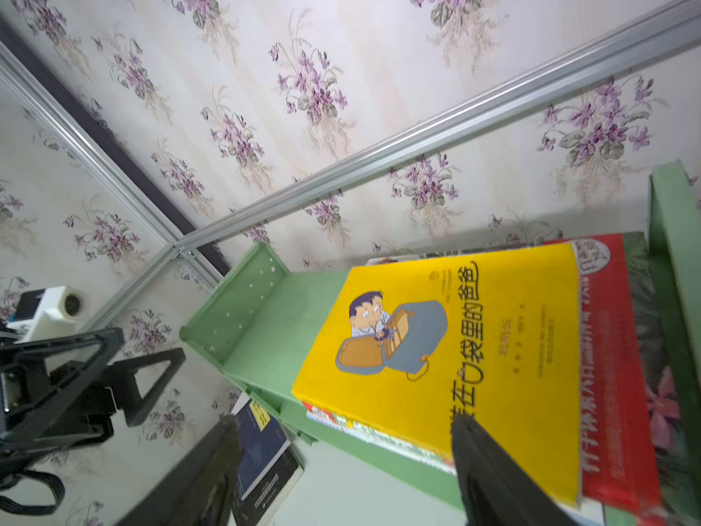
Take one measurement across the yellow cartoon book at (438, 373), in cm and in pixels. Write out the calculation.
Actual span ≈ 21.1 cm
Edge pixels: (299, 373), (578, 373)
Apparent span = 578 - 299 = 279 px
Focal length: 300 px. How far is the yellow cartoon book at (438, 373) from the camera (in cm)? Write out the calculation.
Depth = focal length · actual span / apparent span = 300 · 21.1 / 279 = 22.7 cm
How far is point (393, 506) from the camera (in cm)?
45.4
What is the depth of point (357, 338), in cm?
27.2
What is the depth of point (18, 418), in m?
0.21
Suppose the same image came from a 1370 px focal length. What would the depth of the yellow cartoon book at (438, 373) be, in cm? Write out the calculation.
Depth = focal length · actual span / apparent span = 1370 · 21.1 / 279 = 103.6 cm
